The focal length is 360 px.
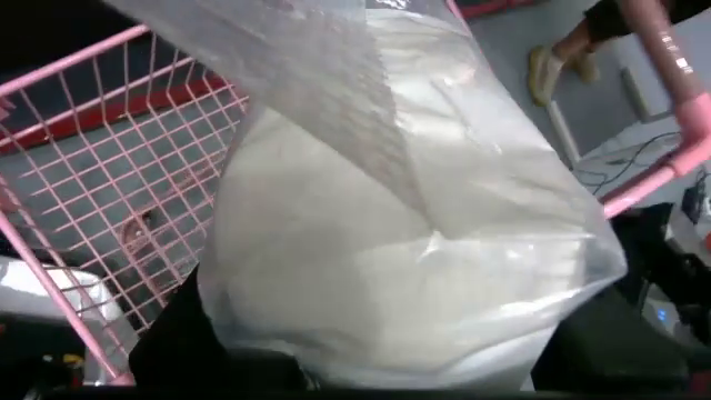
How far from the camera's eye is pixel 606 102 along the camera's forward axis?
69.55 inches

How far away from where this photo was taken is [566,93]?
64.36 inches

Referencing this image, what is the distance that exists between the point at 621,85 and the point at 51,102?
2.342m

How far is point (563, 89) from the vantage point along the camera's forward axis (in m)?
1.630

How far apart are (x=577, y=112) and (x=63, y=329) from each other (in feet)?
6.410

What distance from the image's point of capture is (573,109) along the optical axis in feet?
5.398

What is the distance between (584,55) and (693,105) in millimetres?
1613

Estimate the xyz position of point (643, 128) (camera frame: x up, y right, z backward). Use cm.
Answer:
(38.6, 153.4, -190.0)

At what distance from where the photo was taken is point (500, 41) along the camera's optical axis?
1.532 metres

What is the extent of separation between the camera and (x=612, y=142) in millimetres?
1764

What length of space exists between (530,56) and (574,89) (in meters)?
0.284

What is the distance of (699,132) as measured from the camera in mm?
351

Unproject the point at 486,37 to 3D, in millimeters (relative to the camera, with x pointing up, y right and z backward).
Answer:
(680, 550, -1496)

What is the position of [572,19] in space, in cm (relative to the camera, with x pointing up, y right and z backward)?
(89.1, 107.5, -176.1)

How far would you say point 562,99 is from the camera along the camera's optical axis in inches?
63.70

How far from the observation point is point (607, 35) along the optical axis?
1453 mm
